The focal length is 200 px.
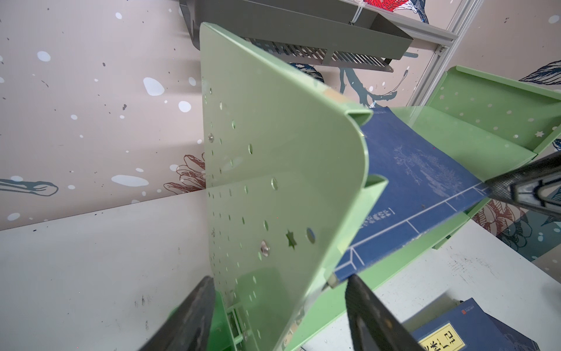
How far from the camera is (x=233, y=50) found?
0.114m

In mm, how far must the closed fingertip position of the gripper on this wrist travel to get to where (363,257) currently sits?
44

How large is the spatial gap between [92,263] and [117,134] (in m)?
0.220

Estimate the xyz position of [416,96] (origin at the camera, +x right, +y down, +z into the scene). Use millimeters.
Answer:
(527, -270, 759)

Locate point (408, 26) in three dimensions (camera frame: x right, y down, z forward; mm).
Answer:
(340, -356, 520)

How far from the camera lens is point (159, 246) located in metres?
0.387

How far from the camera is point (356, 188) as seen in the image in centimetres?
5.4

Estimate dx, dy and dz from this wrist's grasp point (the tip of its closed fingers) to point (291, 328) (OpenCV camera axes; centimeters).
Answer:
(0.8, 3.2, 1.7)

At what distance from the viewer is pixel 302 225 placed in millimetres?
80

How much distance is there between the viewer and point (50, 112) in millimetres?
319

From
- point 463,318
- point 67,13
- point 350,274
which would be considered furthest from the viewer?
point 463,318

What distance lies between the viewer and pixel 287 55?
29.4cm

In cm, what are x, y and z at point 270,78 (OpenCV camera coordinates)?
(-0.4, -3.7, 8.4)

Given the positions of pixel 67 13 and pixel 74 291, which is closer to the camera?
pixel 67 13

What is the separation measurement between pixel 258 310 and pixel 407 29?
0.687 metres

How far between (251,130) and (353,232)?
0.235 ft

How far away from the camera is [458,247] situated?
520 mm

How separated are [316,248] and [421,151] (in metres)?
0.174

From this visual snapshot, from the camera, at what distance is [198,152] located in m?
0.482

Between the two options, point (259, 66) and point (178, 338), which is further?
point (259, 66)

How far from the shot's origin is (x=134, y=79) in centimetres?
35.0

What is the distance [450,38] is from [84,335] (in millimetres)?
1054

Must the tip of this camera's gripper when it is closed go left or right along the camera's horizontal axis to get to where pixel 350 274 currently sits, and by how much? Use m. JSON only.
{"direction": "right", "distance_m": 0.033}

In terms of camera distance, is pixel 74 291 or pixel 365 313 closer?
pixel 365 313

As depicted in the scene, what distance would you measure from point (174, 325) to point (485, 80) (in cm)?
56.4

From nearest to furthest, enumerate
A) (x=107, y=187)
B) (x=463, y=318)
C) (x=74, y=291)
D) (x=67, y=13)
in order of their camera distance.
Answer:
(x=67, y=13) → (x=74, y=291) → (x=463, y=318) → (x=107, y=187)

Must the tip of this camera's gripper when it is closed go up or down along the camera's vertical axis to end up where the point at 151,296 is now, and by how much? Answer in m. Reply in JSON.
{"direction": "down", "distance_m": 0.141}
